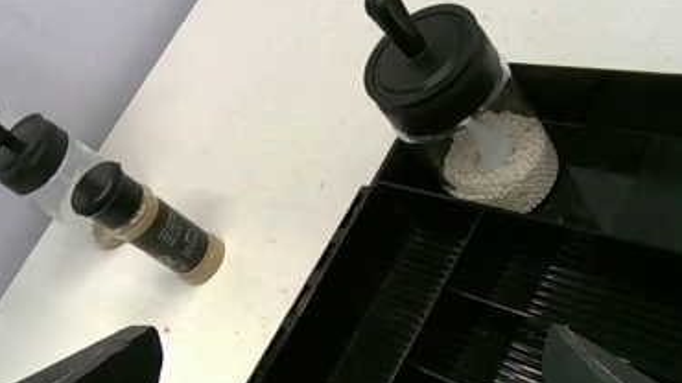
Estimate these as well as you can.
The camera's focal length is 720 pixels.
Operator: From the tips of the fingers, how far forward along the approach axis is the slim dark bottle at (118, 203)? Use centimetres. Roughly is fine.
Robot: 24cm from the fingertips.
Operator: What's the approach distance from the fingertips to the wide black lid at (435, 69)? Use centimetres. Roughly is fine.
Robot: 19cm more.
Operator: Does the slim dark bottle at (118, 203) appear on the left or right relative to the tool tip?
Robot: From what I can see, left.
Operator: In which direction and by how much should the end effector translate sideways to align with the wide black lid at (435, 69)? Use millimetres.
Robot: From here, 30mm right.
